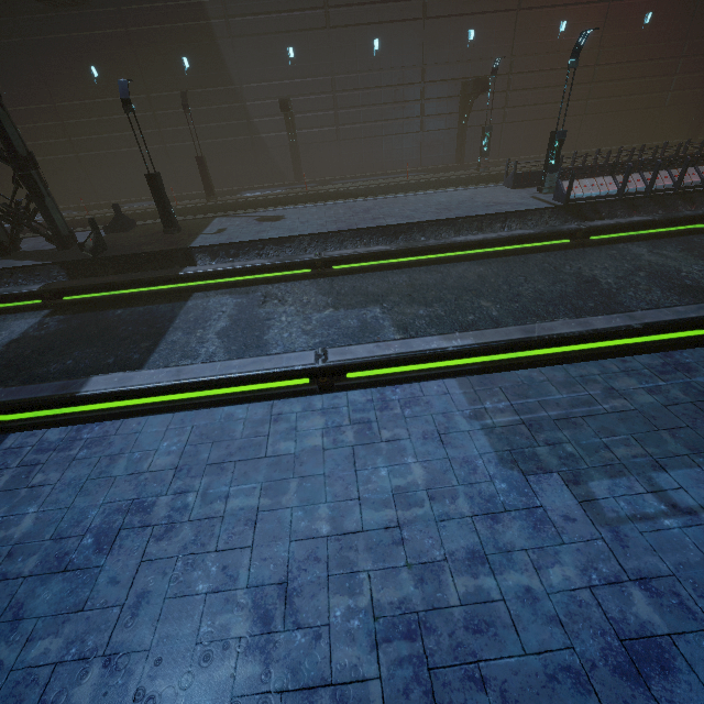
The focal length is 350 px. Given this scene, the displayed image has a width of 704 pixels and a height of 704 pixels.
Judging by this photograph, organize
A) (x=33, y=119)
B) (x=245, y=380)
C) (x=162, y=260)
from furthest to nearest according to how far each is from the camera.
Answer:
1. (x=33, y=119)
2. (x=162, y=260)
3. (x=245, y=380)

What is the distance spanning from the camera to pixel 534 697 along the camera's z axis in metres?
2.78

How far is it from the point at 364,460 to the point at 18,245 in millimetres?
19553

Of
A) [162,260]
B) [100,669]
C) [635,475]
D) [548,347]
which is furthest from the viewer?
[162,260]

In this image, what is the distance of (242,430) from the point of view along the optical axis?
215 inches

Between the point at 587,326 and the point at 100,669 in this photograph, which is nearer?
the point at 100,669

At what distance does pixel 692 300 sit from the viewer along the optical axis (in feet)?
31.4

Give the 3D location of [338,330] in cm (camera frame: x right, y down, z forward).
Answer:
(-39, -60, 986)

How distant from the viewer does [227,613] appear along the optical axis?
3438 mm

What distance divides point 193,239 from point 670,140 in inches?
1406

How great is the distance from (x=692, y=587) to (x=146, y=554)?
5542 millimetres

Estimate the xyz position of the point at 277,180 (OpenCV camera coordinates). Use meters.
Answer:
(-5.56, -12.80, 26.34)

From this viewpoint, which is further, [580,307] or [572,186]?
[572,186]

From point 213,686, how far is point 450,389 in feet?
15.0

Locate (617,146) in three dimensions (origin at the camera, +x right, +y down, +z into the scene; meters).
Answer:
(20.20, -15.60, 26.77)

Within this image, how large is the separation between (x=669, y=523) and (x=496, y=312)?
6837mm

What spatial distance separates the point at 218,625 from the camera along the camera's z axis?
336cm

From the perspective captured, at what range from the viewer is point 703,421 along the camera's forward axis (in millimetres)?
4852

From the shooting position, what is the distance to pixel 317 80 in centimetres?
2309

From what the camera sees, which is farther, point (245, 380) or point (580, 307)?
point (580, 307)

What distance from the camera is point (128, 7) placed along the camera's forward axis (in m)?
20.5

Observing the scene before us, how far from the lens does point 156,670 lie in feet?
10.2

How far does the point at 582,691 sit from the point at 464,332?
601cm
